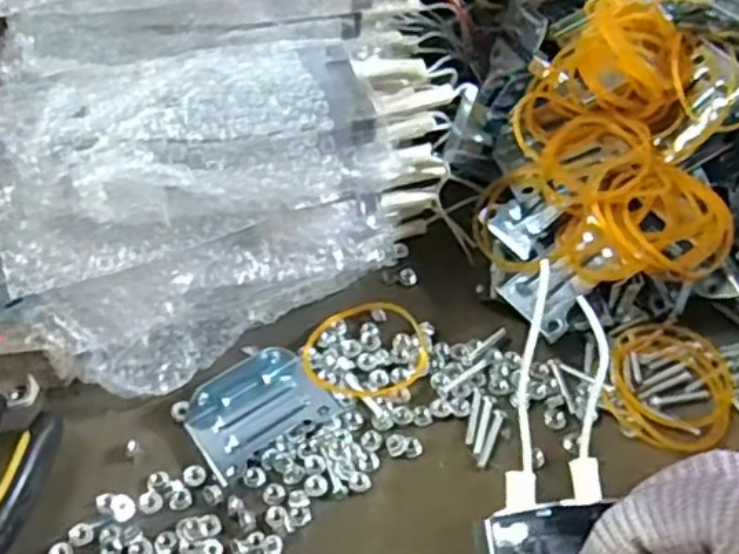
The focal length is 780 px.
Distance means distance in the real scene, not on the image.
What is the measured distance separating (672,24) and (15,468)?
1.149 ft

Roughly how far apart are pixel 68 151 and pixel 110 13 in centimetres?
6.9

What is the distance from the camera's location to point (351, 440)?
1.092ft

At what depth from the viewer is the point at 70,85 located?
314mm

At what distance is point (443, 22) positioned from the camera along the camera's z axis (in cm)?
41.5

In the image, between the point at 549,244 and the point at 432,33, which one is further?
the point at 432,33

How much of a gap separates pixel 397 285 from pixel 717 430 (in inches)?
6.18

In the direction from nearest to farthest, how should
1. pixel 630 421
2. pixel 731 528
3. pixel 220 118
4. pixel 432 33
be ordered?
pixel 731 528 → pixel 220 118 → pixel 630 421 → pixel 432 33

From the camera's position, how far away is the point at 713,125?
355mm

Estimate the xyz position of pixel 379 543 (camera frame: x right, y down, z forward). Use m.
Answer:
(0.004, 0.105, 0.309)

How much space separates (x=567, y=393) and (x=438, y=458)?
66 mm

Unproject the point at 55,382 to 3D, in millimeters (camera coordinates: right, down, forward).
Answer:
(-138, 47, 343)

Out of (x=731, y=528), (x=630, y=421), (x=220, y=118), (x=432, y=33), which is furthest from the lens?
(x=432, y=33)

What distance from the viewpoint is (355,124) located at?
31.3 cm

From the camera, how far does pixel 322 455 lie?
1.074 ft

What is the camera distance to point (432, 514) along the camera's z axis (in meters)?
0.317

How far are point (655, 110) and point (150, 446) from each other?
0.897 ft

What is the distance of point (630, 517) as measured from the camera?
0.636ft

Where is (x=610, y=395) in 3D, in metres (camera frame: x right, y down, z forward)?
(0.105, 0.052, 0.343)

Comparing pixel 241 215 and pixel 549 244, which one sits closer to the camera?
pixel 241 215

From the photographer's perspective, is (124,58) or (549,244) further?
(549,244)

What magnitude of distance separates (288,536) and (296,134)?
0.158 m

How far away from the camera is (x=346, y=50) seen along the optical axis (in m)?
0.350
